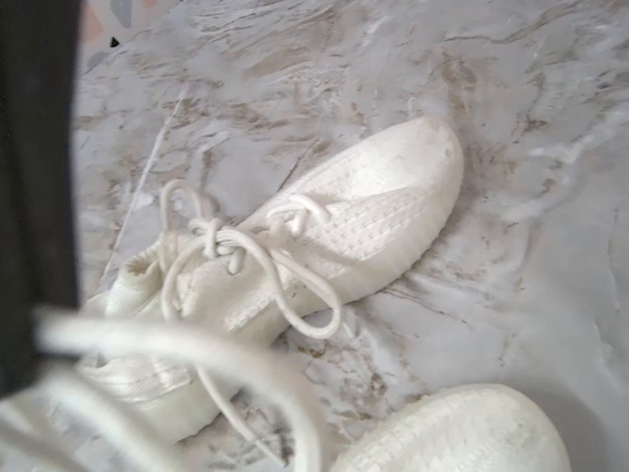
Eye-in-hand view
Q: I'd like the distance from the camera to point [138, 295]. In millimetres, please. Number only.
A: 221
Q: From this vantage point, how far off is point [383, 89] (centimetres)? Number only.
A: 34.3
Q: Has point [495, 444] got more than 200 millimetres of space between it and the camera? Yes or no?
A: no
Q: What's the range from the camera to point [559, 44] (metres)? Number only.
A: 0.306
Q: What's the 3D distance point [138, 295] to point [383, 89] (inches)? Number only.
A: 8.9
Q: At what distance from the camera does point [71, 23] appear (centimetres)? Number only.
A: 6.0
